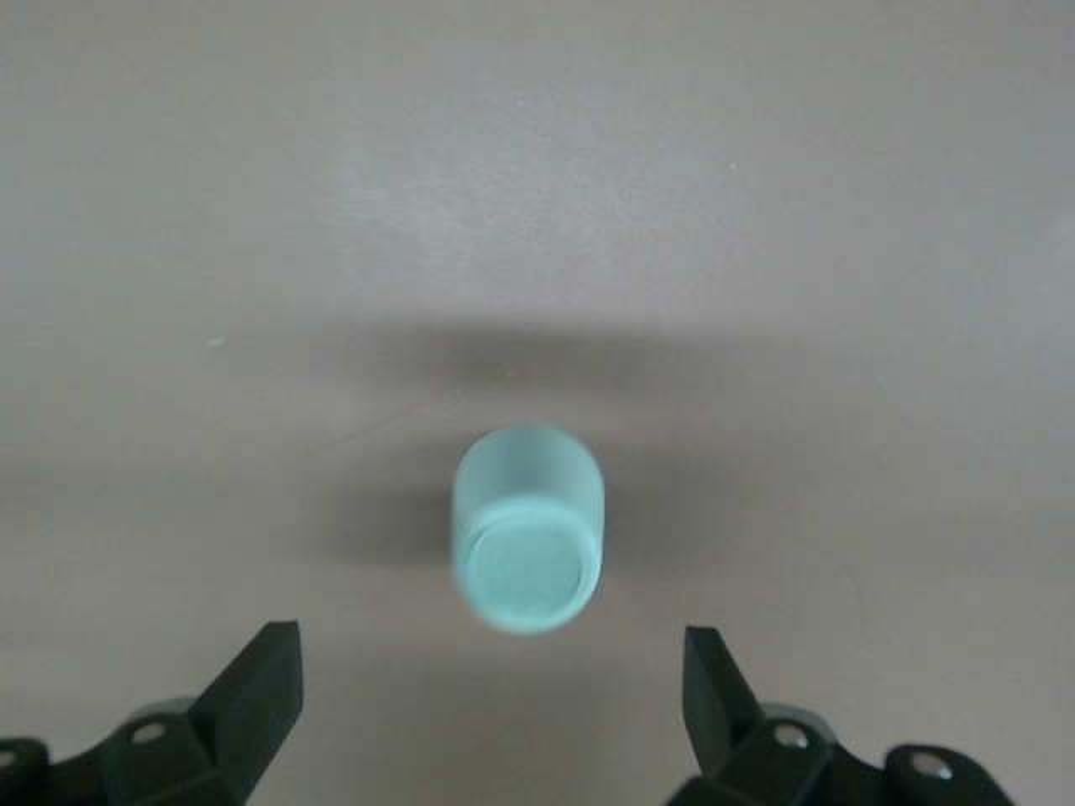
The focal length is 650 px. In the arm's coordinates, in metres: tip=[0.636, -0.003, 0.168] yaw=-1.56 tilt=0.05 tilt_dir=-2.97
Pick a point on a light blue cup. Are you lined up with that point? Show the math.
Light blue cup: at (528, 494)
Where the gripper would land: (508, 536)
Error right in the picture ≈ 0.007 m
Error up in the picture ≈ 0.014 m
Picture right, in the arm's axes = (cos(yaw), sin(yaw)) = (cos(-1.56), sin(-1.56)) = (0.011, -1.000)
Picture up, in the arm's axes = (-sin(yaw), cos(yaw)) = (1.000, 0.011)
Move = error right * picture right + error up * picture up = 0.007 * (0.011, -1.000) + 0.014 * (1.000, 0.011) = (0.014, -0.007) m
Target = tip + move = (0.636, -0.003) + (0.014, -0.007) = (0.650, -0.010) m
Length of the move = sqrt(0.014^2 + (-0.007)^2) = 0.016 m
Lined up (within 0.02 m)? 0.016 < 0.02, so yes
